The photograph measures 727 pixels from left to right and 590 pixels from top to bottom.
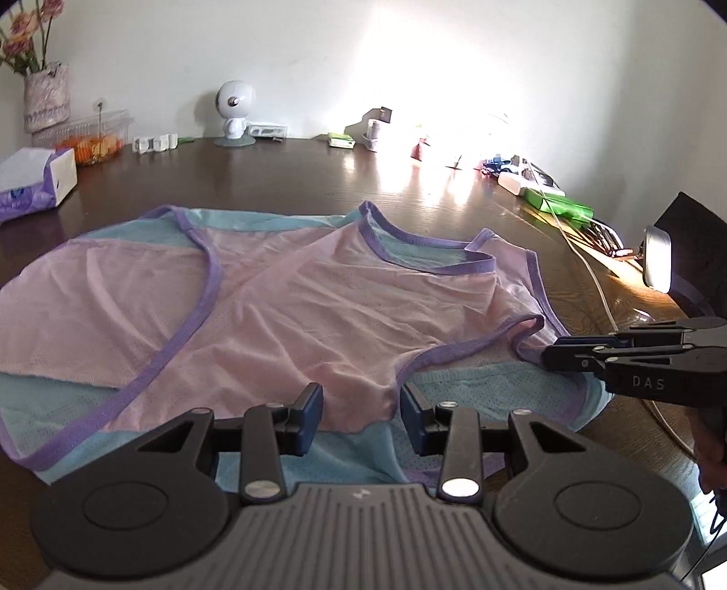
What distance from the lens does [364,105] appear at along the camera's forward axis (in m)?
0.641

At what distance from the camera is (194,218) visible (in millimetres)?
300

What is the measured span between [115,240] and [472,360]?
0.327m

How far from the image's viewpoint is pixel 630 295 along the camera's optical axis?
0.353 m

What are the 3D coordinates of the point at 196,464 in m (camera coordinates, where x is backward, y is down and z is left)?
(-0.064, 0.036, 0.036)

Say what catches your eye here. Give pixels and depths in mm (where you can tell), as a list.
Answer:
- tissue box (36, 182)
- fruit container (90, 136): 444 mm
- dark wooden table (317, 173): 473 mm
- lamp (657, 259)

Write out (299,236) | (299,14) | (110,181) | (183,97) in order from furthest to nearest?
(183,97)
(299,14)
(110,181)
(299,236)

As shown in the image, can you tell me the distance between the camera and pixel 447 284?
0.918ft

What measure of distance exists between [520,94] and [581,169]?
29.1cm

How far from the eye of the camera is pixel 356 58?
57.0cm

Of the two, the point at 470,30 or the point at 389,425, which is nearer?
the point at 389,425

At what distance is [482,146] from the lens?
679 mm

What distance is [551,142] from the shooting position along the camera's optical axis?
2.307 ft

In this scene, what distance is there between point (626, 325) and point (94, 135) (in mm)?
895

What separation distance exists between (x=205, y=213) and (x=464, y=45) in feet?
2.136

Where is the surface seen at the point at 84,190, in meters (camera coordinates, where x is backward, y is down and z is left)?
(-0.356, -0.165, 0.398)

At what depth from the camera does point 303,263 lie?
0.271 m

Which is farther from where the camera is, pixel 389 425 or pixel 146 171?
pixel 146 171
